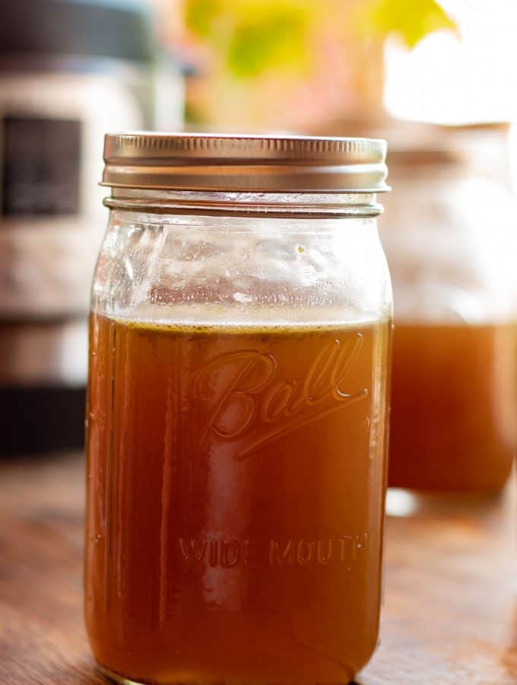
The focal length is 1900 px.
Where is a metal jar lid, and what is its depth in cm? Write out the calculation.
Pixel: (243, 162)
Endpoints: (104, 160), (387, 169)
Apparent size = sqrt((387 - 104)^2 + (169 - 160)^2) = 283 px
Physical size: about 8.8 cm
Depth = focal length * physical size / apparent size = 1900 * 8.8 / 283 = 59.1 cm
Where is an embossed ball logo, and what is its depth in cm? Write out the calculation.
Pixel: (273, 395)
Endpoints: (206, 410), (349, 372)
Apparent size = sqrt((349 - 206)^2 + (410 - 372)^2) = 148 px
Physical size: about 4.7 cm
Depth = focal length * physical size / apparent size = 1900 * 4.7 / 148 = 60.3 cm
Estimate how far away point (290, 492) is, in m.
0.601
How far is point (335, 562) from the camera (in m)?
0.612
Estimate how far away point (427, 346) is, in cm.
89.2
